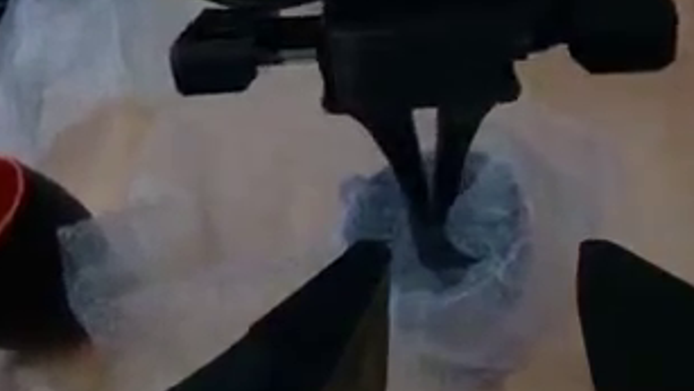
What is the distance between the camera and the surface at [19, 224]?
437 mm.
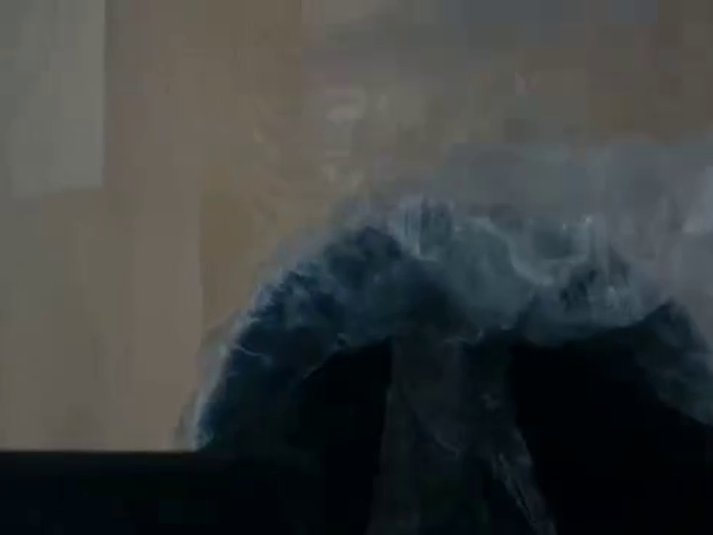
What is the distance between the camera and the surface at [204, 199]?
186 mm.
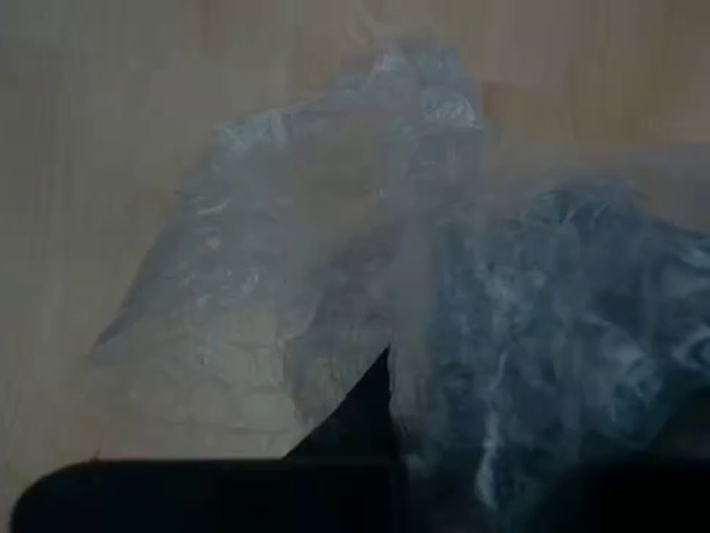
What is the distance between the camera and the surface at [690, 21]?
224 mm.
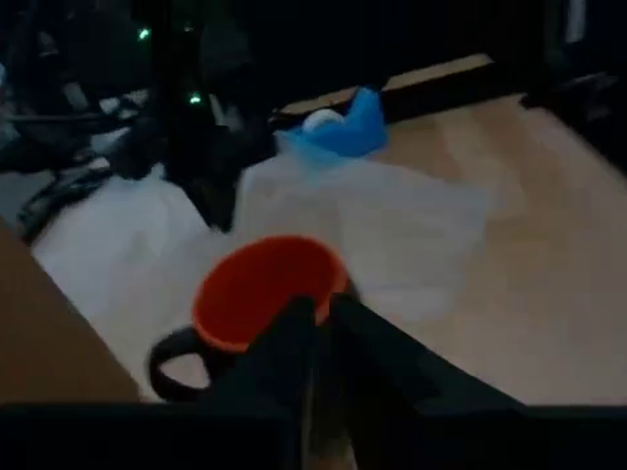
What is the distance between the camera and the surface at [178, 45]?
346 mm.
